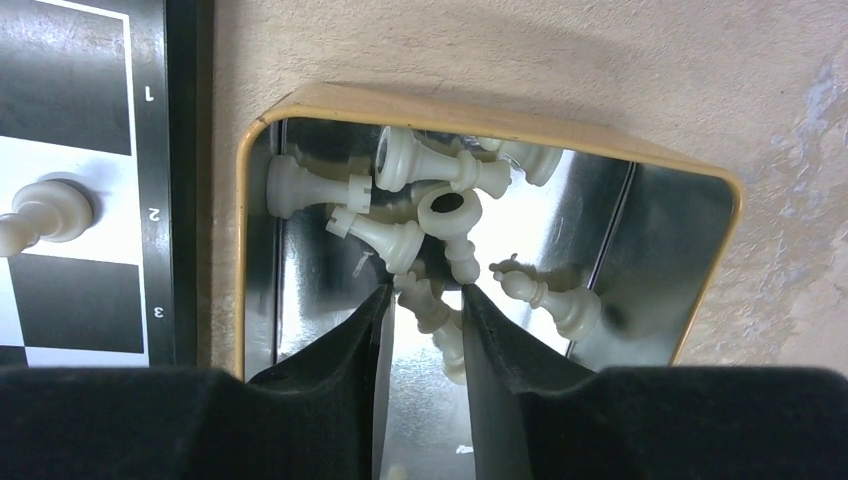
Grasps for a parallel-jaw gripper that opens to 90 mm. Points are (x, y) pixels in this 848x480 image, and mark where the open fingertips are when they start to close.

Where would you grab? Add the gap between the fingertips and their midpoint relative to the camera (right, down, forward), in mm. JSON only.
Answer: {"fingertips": [[555, 194], [580, 59]], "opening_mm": 37, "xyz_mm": [37, -32, 119]}

